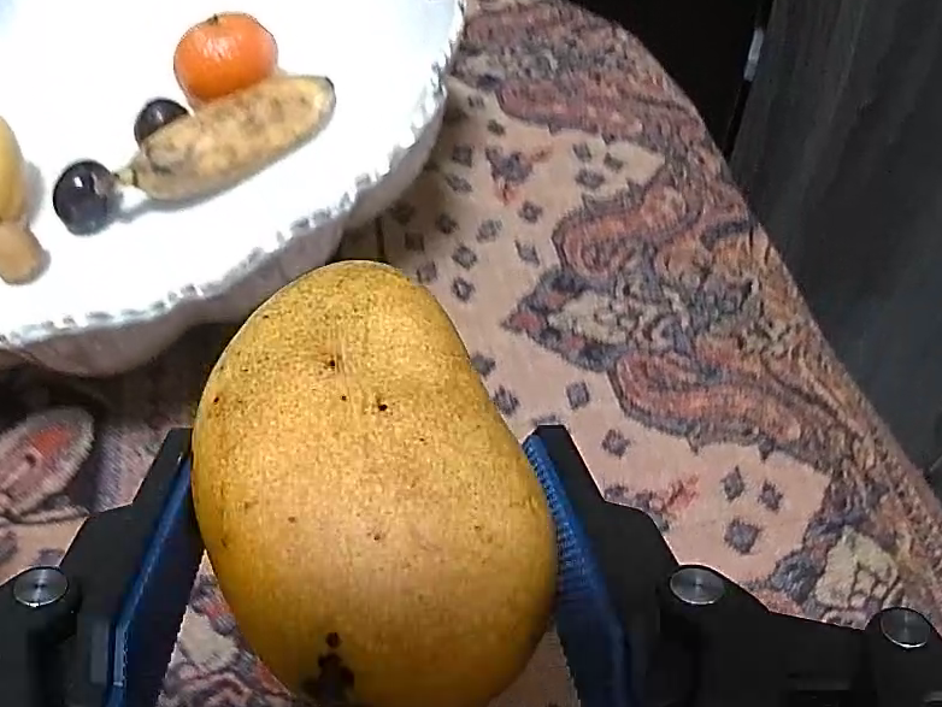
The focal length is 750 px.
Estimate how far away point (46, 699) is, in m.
0.058
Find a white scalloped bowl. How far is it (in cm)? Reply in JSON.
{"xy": [69, 40], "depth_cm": 35.9}
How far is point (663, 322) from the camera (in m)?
0.239
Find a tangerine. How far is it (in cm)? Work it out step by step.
Location: (223, 51)
Edges: (174, 75), (271, 34)
Size in the image = √((271 − 174)² + (75 − 34)²) = 105 px
Actual size ≈ 4.6 cm
Distance = focal length × actual size ÷ size in the image = 750 × 4.6 ÷ 105 = 32.9 cm
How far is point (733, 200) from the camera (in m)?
0.278
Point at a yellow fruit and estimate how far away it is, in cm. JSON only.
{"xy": [370, 508], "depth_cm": 8.7}
